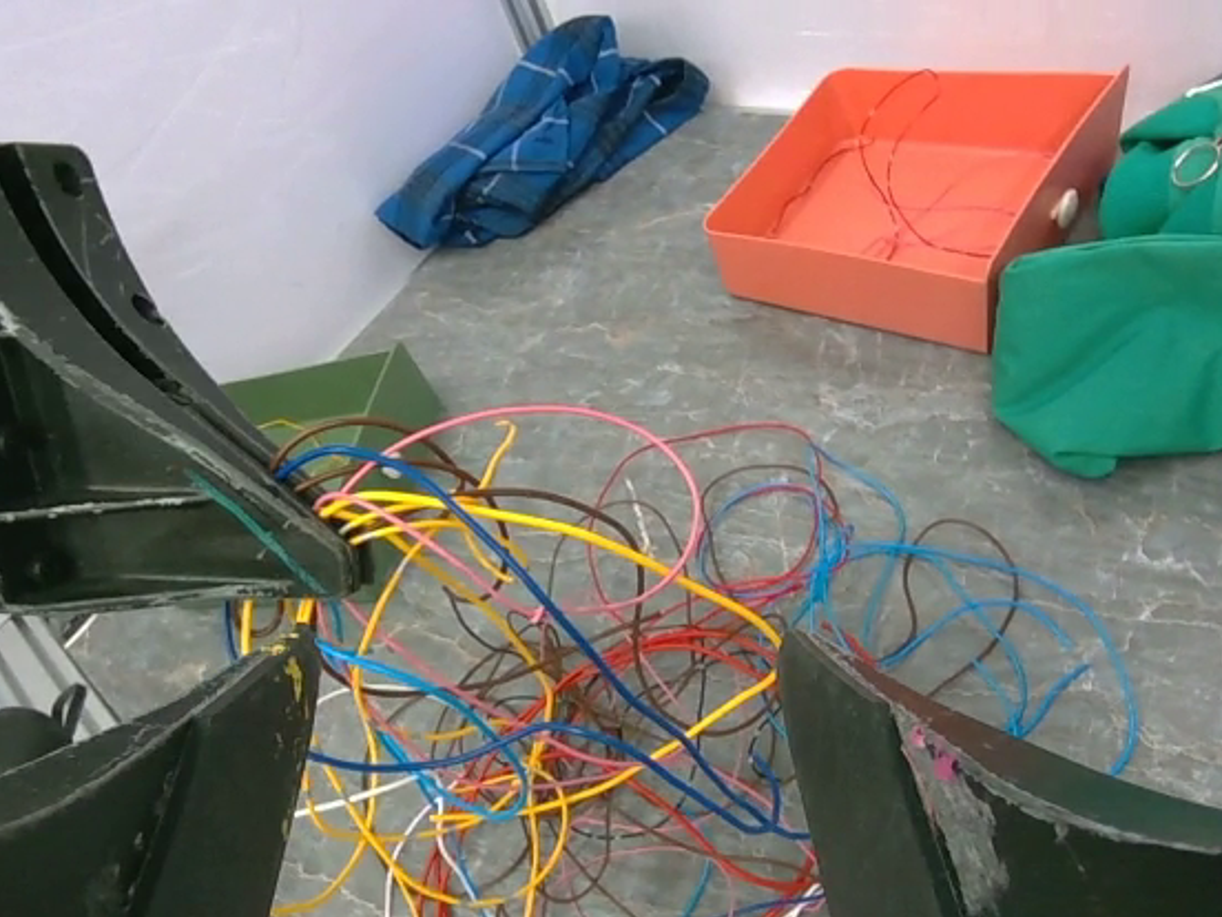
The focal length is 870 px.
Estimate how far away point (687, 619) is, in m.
0.48
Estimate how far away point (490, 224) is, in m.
0.77
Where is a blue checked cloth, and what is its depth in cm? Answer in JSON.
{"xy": [578, 109], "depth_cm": 74.8}
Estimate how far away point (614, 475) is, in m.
0.57
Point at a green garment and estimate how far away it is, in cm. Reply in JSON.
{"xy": [1130, 353], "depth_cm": 41.6}
